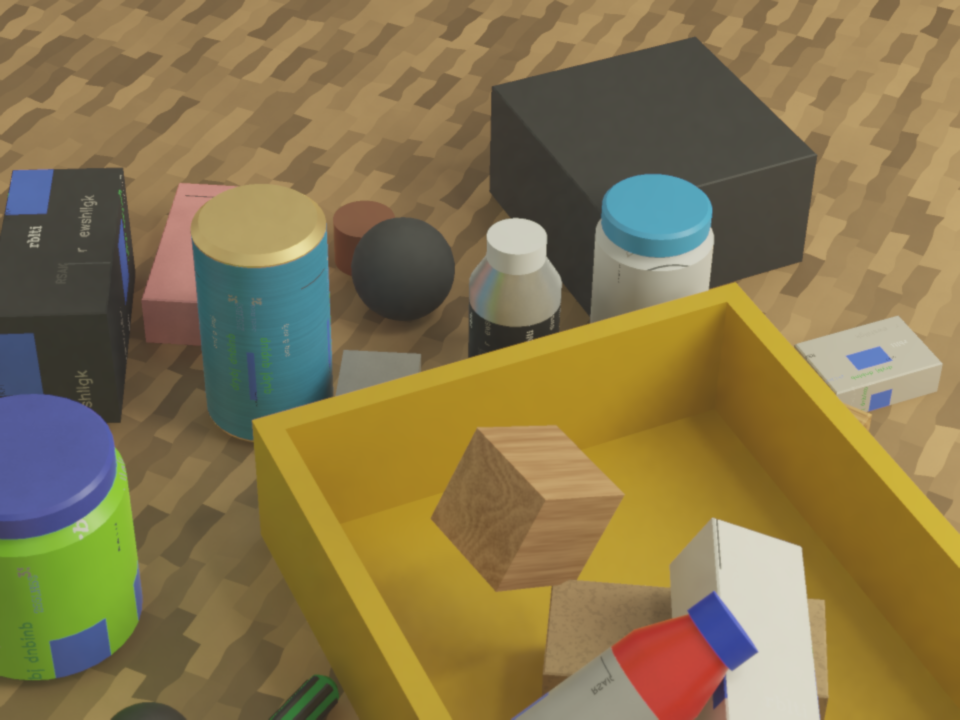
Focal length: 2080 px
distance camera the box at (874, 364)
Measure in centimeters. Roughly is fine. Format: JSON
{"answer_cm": 109}
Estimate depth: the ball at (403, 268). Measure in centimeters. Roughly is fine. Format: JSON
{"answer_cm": 111}
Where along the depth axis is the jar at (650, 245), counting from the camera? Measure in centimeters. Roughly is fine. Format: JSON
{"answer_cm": 105}
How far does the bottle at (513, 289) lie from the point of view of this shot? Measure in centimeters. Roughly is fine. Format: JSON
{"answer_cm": 105}
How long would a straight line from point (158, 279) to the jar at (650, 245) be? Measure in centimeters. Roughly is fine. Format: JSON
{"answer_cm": 27}
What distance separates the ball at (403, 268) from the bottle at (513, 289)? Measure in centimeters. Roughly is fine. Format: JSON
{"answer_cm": 9}
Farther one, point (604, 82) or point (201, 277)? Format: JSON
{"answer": "point (604, 82)"}
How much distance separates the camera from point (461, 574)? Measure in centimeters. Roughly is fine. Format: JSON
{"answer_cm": 100}
